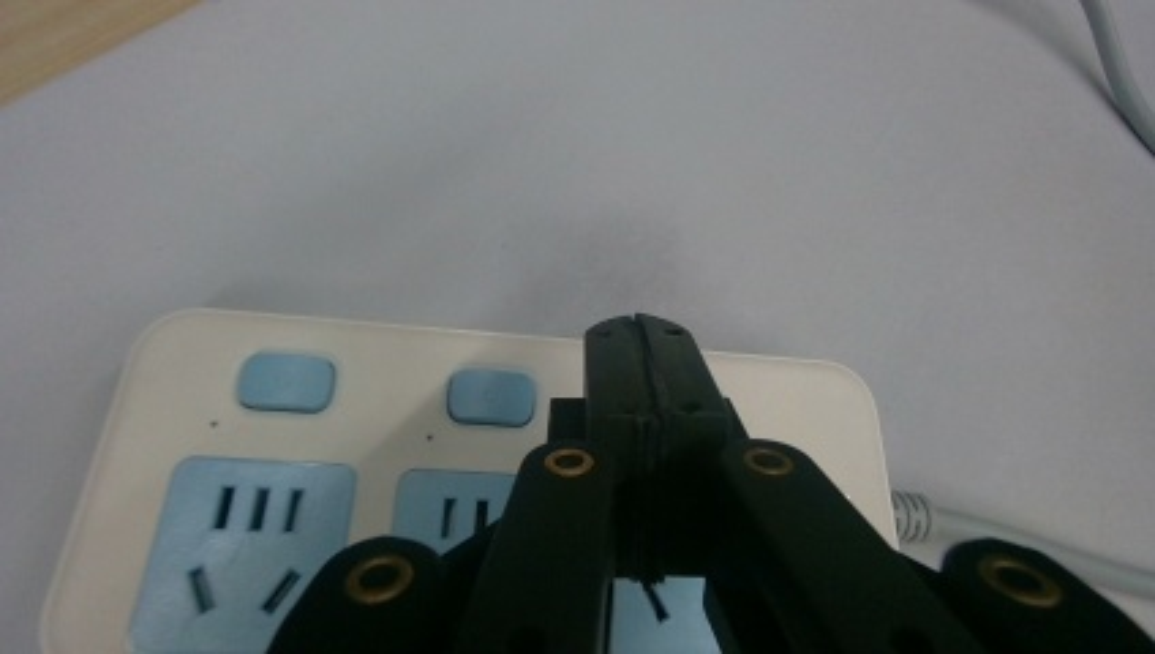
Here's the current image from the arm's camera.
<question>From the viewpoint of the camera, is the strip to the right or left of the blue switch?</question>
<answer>Left</answer>
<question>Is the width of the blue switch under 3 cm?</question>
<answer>Yep</answer>
